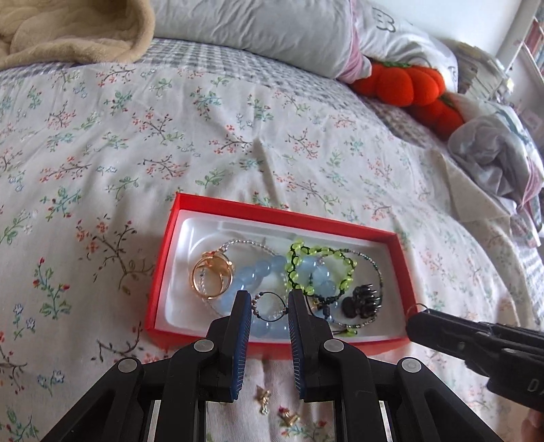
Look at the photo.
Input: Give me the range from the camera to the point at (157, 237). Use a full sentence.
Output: Measured from the camera, the point at (157, 237) is 191 millimeters away.
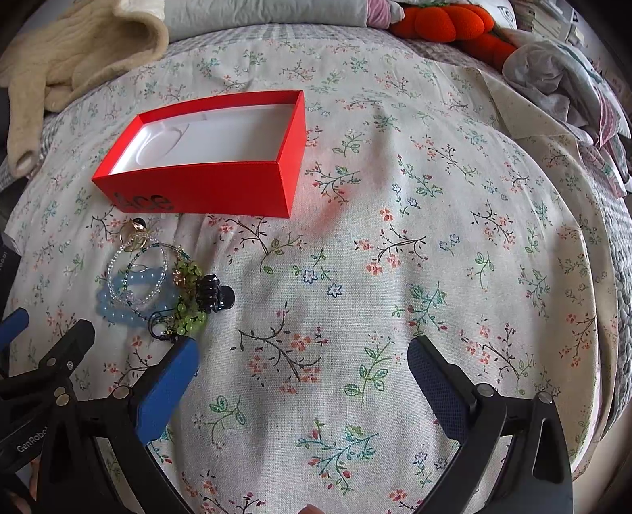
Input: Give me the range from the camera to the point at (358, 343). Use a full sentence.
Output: Measured from the camera, the point at (358, 343) is 143 millimeters away.
